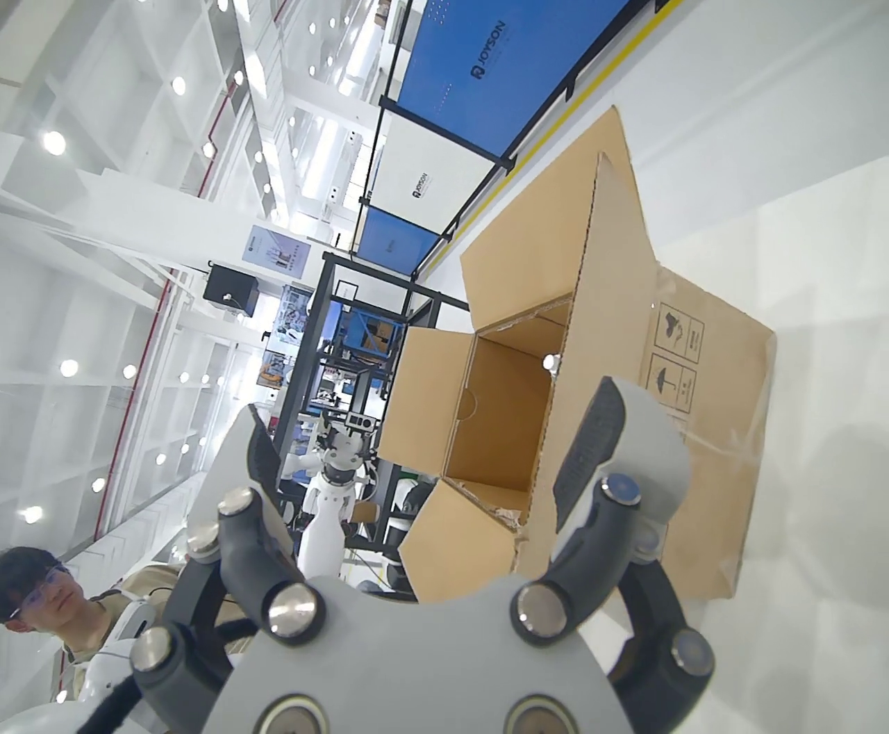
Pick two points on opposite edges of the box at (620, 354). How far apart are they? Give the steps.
Real size ~ 46.3 cm
Opposite edges: (400, 356), (773, 353)
Apparent size = sqrt((773 - 400)**2 + (356 - 353)**2) = 373 px
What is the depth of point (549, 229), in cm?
32.1
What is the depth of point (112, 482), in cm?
390.2
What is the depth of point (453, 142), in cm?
274.1
